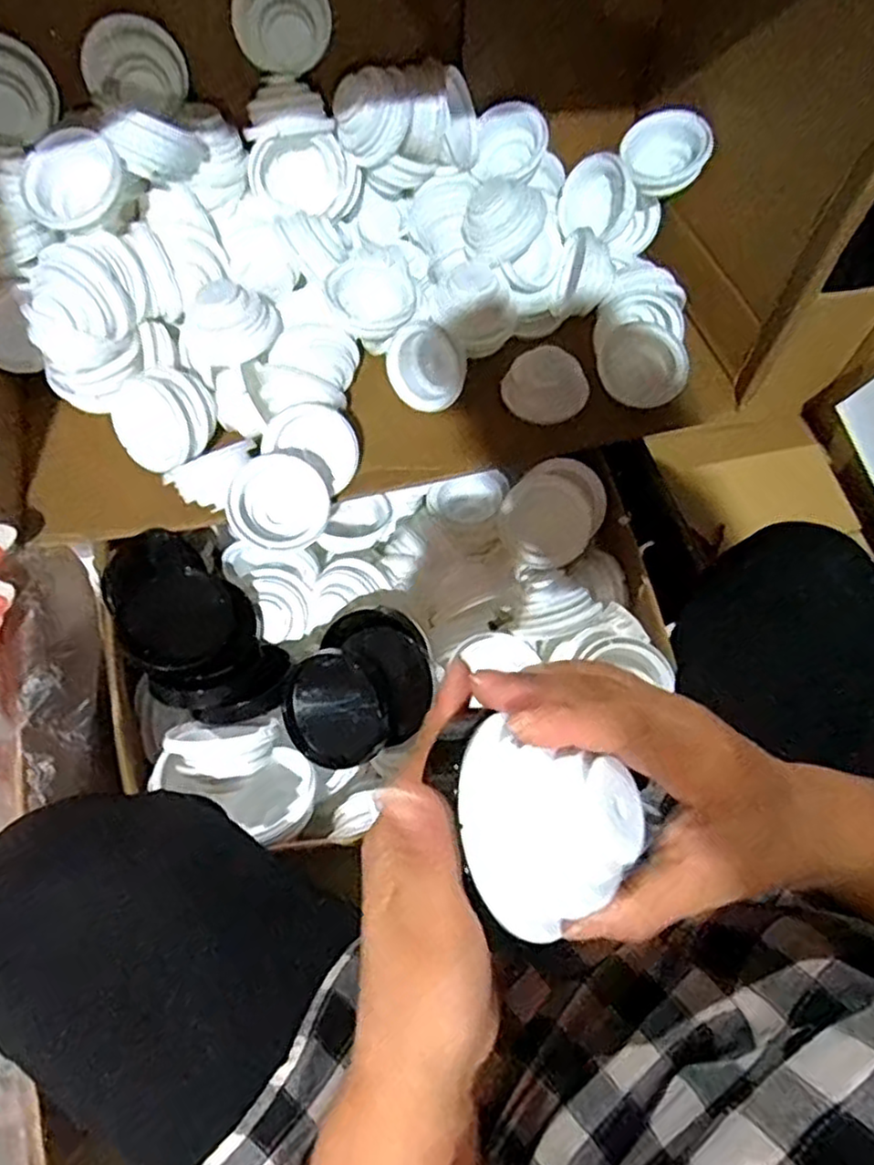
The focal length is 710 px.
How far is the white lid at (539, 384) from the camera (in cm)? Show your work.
Opposite edges: (500, 384), (589, 384)
Physical size ~ 8.6 cm
Size in pixels = 589 - 500 = 89 px
Distance from the camera = focal length * physical size / size in pixels = 710 * 8.6 / 89 = 68.6 cm
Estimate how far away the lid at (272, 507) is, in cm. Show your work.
Opposite edges: (227, 501), (332, 501)
Physical size ~ 8.6 cm
Size in pixels = 332 - 227 = 105 px
Distance from the camera = focal length * physical size / size in pixels = 710 * 8.6 / 105 = 58.2 cm
